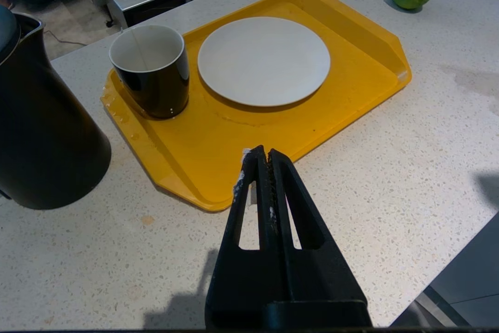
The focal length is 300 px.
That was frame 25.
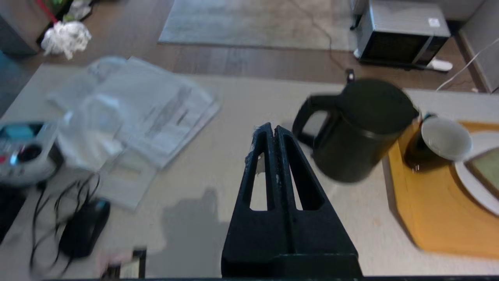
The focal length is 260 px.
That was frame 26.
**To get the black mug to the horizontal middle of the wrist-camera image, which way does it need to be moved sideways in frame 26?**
left

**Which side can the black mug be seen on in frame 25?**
left

